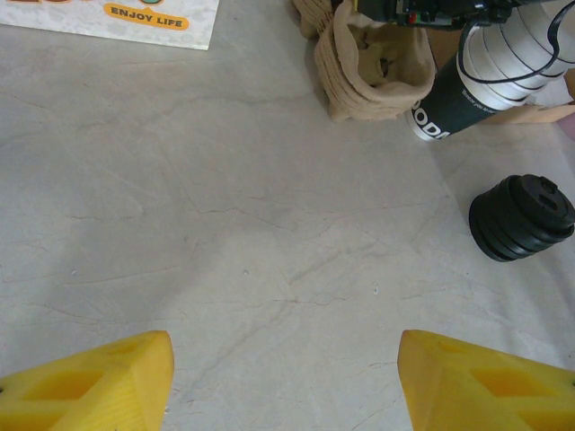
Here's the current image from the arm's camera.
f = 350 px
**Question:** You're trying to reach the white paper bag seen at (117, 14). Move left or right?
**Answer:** Left.

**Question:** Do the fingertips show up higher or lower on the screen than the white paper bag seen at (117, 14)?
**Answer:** Lower.

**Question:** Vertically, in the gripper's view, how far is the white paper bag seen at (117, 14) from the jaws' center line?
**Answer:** Up: 9.8 cm.

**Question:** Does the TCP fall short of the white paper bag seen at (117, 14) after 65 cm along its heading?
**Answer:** No.

